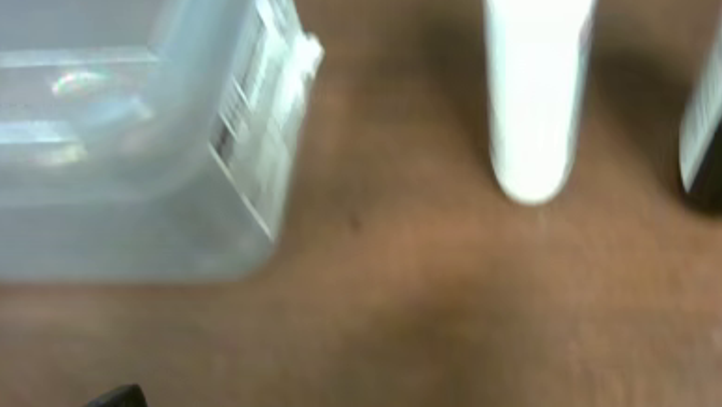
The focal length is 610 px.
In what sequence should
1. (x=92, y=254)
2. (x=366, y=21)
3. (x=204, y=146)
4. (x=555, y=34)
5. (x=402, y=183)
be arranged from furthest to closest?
(x=366, y=21), (x=402, y=183), (x=92, y=254), (x=204, y=146), (x=555, y=34)

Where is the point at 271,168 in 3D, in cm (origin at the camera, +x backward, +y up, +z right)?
(-21.6, 1.2, -3.0)

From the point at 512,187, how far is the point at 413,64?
83 mm

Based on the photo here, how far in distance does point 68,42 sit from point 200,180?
0.17m

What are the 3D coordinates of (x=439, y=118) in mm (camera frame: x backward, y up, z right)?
(-246, 35, 33)

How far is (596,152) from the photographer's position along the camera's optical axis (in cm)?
22.1

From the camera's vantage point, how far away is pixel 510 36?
0.490 ft

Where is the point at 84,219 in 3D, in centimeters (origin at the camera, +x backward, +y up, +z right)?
(-18.4, -0.4, -7.8)

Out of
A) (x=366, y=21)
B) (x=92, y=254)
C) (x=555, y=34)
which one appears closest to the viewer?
(x=555, y=34)

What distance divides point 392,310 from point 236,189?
0.216 ft

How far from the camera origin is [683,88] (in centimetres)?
22.7

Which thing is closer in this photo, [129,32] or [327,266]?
[327,266]

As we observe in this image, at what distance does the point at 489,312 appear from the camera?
0.20 m

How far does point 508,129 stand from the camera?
0.18 metres

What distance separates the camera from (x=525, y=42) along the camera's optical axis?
0.15 meters

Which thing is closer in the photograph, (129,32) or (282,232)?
(282,232)

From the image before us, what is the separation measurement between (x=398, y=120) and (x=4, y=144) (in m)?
0.14

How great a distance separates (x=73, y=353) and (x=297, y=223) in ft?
0.30

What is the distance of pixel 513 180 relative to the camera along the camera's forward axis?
0.678 ft

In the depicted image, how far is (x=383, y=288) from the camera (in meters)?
0.21

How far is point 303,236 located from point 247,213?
0.04 meters

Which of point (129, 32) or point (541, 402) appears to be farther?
point (129, 32)

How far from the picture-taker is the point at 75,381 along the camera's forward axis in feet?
0.73
